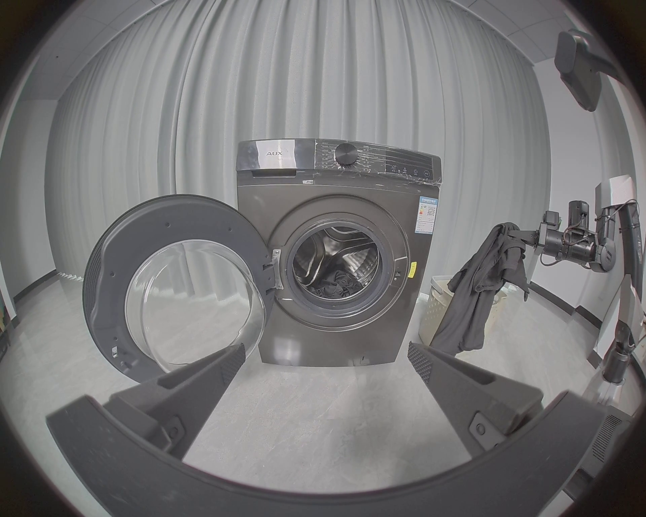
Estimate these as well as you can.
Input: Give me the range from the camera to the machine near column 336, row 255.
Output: 32.5 in
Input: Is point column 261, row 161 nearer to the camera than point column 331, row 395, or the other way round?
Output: Point column 261, row 161
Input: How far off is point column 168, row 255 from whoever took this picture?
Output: 10.0 in
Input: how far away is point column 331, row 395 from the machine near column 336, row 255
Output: 23.8 in
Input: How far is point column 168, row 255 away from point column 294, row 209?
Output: 12.7 in
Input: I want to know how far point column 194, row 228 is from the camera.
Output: 11.3 in
